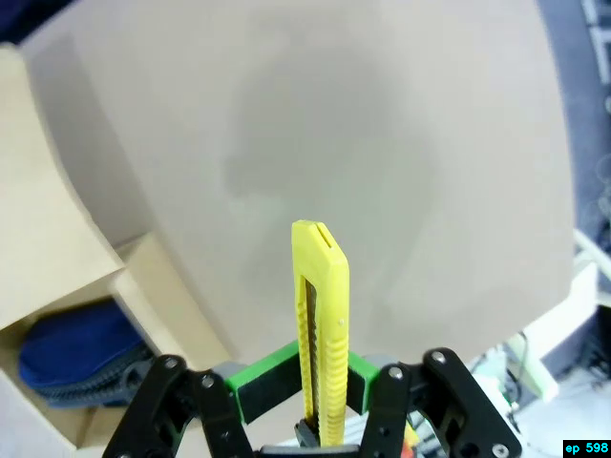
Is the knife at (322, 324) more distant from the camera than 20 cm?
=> No.
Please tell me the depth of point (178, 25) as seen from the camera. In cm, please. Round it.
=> ~25 cm.
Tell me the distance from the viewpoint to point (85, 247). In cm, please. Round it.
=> ~22 cm.
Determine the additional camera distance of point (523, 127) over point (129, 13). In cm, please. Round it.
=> ~10 cm.
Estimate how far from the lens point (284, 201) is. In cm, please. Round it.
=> ~32 cm.
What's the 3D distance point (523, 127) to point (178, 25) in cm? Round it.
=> ~38 cm.
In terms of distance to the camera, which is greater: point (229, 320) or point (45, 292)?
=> Point (229, 320).
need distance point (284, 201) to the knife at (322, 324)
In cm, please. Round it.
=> ~24 cm.
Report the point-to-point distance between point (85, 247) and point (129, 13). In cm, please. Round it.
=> ~21 cm.
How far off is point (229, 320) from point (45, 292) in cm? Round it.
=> ~19 cm.
